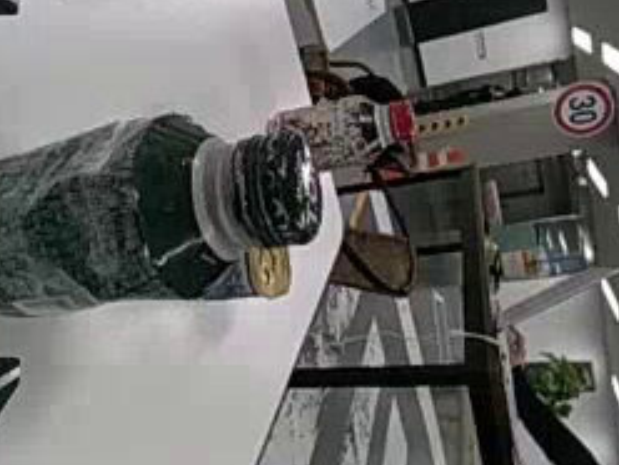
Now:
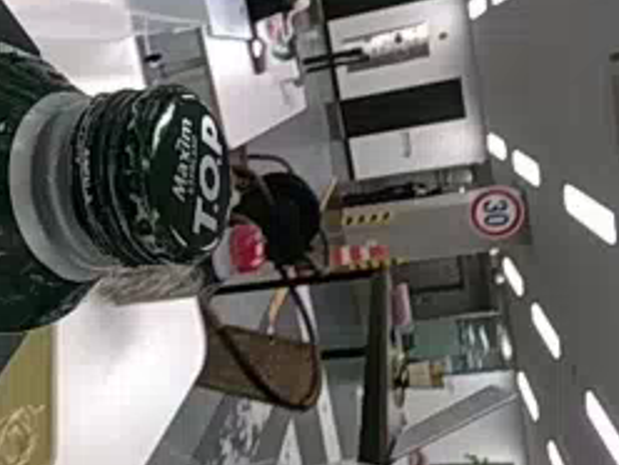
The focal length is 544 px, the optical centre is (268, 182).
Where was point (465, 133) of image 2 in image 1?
[547, 28]
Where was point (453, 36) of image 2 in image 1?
out of view
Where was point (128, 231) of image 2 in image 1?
moved
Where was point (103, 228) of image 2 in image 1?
moved
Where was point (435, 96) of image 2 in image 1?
out of view
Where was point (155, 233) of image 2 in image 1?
moved
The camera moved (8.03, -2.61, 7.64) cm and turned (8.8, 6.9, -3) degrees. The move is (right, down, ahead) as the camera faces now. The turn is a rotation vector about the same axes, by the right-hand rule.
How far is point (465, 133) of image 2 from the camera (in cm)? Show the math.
Same point in image 1: (547, 28)
Lens distortion: small
Without the rotation = (547, 28) rotated by (-8.8, -6.9, 3) degrees = (467, 133)
Parallax in x = 467 - 465 = 2 px, too small to triangulate
Estimated depth ~ 813.8 cm
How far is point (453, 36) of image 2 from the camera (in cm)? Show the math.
Same point in image 1: out of view, so can't triangulate
Estimated depth ~ 774.7 cm
